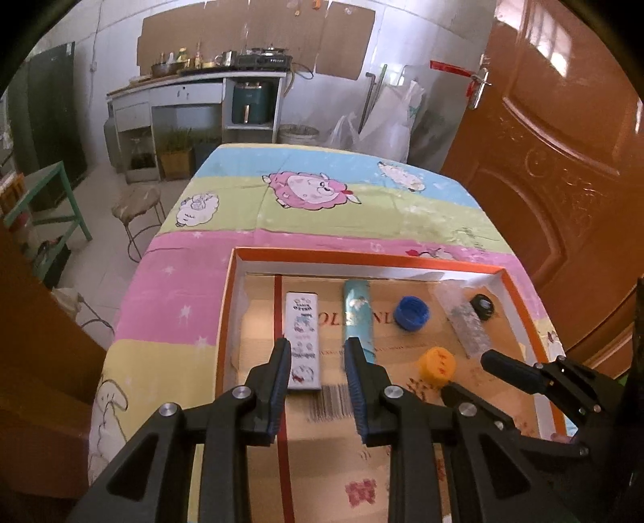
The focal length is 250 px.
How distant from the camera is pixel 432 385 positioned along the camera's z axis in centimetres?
16.7

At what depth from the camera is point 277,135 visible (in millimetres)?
1388

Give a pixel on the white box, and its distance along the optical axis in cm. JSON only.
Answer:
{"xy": [304, 342], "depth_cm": 16.6}

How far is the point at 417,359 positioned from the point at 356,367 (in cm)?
11.2

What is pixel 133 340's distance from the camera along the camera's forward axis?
0.486 ft

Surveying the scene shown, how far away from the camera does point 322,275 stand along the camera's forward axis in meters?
0.217

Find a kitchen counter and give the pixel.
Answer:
[201, 78]

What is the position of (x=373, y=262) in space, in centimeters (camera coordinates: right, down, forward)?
(4.7, -1.7, 21.3)

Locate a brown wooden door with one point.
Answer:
[564,161]

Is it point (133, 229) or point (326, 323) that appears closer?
point (326, 323)

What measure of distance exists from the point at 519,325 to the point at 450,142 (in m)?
1.302

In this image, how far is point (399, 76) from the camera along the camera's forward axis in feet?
4.342

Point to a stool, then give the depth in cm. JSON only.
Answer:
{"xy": [137, 201], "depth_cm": 82.9}

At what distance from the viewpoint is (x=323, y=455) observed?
0.128 m

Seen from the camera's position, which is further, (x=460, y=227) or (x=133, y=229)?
(x=133, y=229)

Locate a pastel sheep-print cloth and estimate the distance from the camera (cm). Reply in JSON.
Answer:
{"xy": [322, 201], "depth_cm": 30.7}

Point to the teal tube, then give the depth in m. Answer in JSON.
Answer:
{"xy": [357, 312], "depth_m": 0.188}

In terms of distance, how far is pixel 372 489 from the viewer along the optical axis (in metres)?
0.116

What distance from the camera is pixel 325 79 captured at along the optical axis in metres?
1.338

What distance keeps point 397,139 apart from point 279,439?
1375mm

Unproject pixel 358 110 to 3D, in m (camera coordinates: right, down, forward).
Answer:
(0.293, -1.286, 1.519)

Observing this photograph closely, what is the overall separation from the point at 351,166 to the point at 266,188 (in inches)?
6.75

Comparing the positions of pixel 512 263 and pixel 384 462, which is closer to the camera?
pixel 384 462
